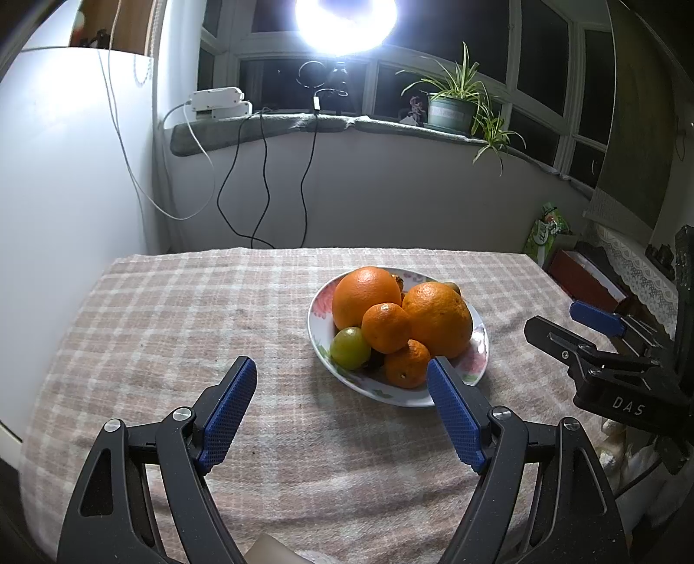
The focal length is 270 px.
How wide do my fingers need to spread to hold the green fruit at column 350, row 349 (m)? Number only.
0.029
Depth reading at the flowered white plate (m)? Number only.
0.213
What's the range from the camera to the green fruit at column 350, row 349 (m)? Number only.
0.196
